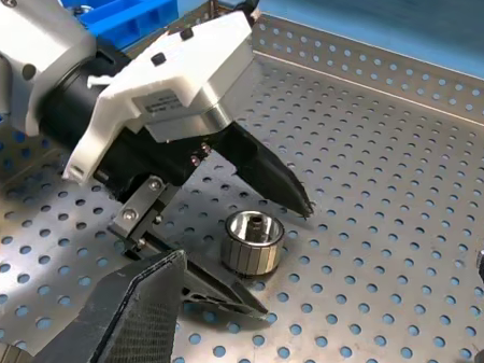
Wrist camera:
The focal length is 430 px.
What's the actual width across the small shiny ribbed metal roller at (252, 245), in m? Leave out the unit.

0.032

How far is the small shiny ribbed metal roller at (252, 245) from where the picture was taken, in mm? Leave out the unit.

230

